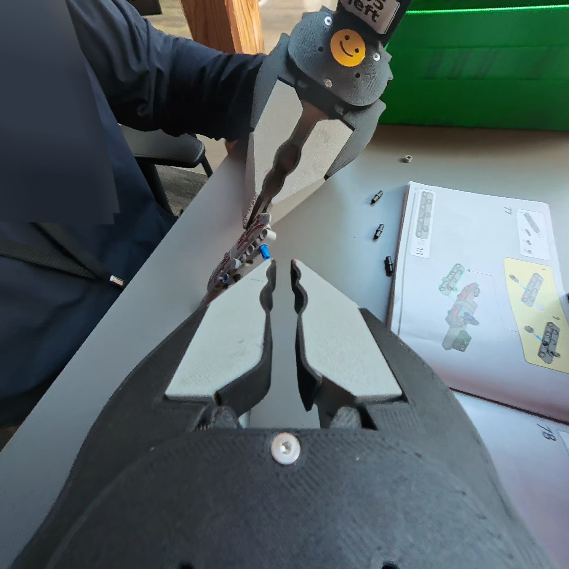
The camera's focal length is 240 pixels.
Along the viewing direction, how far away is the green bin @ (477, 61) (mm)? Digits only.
231
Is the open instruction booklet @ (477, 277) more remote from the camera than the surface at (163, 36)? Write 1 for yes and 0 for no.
0
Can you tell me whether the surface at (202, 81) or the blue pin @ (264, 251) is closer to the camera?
blue pin @ (264, 251)
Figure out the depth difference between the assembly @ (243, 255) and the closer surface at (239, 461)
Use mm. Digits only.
123
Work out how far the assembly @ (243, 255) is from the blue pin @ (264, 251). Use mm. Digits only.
19
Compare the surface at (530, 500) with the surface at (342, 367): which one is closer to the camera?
surface at (342, 367)
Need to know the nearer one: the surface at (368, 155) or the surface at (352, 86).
surface at (352, 86)
